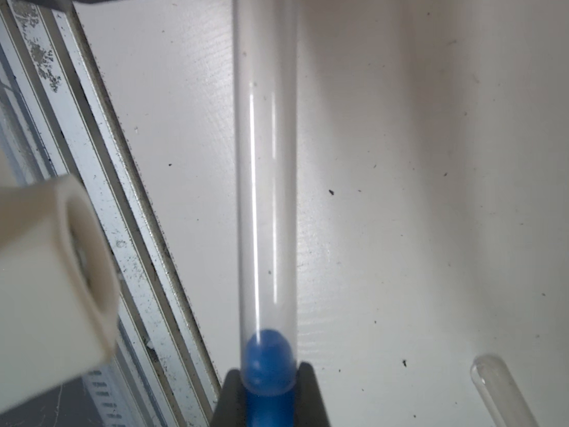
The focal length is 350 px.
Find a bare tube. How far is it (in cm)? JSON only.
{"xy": [500, 394], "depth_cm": 18.8}
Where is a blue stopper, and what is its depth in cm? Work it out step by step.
Position in the image: (267, 383)
Edge pixels: (244, 384), (294, 384)
Span in pixels = 294 - 244 = 50 px
Physical span ≈ 1.2 cm
Distance from the camera = focal length · physical span / span in pixels = 350 · 1.2 / 50 = 8.4 cm
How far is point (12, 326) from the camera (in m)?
0.05
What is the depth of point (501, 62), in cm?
14.5
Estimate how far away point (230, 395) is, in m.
0.08
